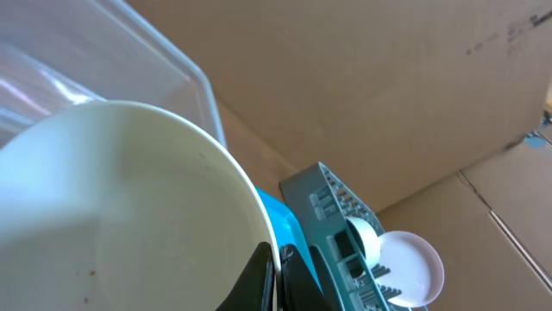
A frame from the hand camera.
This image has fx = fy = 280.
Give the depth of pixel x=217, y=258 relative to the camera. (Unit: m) Roughly 0.125 metres.
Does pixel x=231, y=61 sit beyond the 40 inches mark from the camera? No
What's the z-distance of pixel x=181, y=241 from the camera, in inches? Somewhere near 5.1 inches.
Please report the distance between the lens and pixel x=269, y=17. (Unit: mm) Roughly 519 millimetres from the viewpoint.
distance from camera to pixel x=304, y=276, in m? Roughly 0.069 metres.
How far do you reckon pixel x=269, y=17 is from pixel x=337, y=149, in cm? It comes to 45.2 centimetres.
